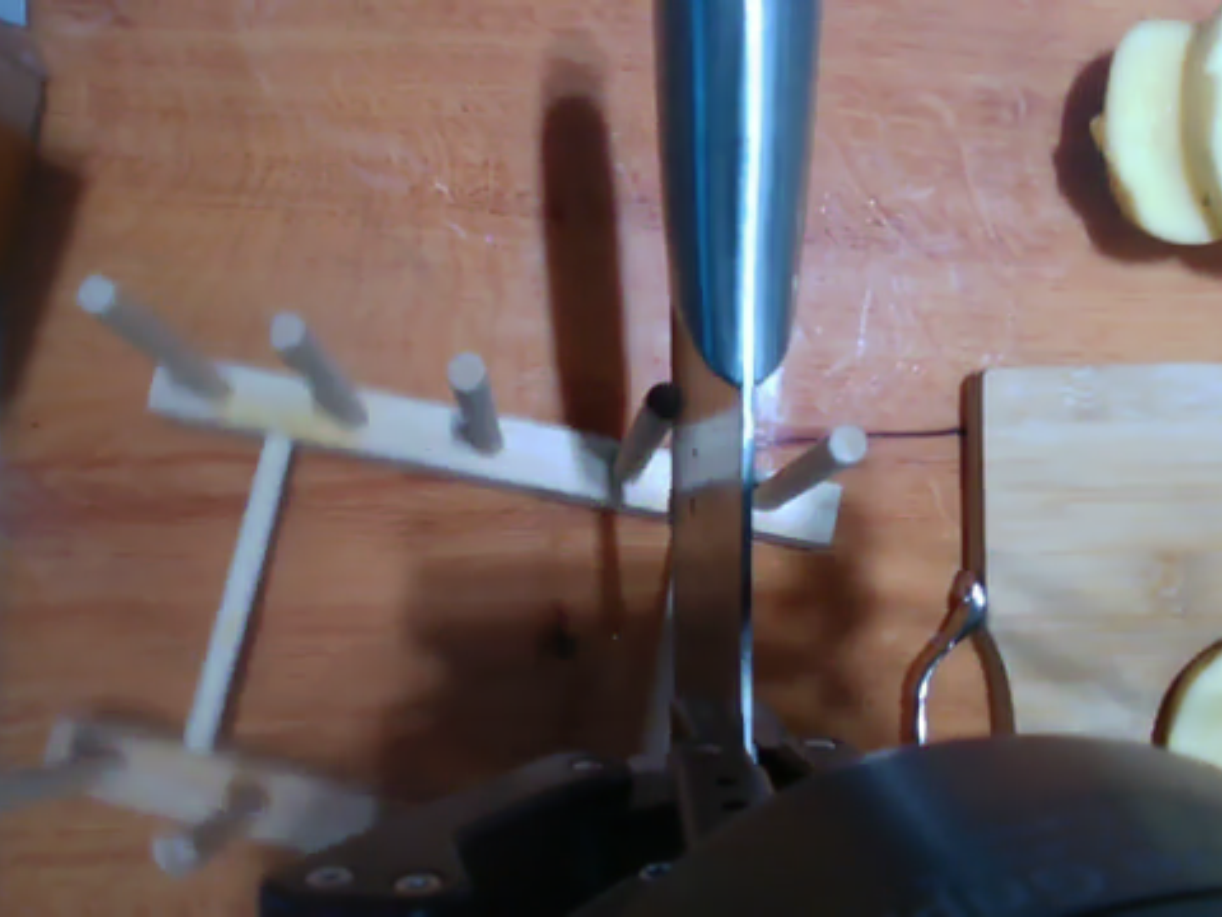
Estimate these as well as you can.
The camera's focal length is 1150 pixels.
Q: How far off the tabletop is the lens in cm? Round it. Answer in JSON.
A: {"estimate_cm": 37}
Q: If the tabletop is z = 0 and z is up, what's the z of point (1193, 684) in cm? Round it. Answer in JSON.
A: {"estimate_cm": 2}
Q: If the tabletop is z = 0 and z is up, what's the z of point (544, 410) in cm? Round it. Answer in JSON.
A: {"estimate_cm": 0}
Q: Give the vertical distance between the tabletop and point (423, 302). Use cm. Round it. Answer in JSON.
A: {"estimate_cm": 0}
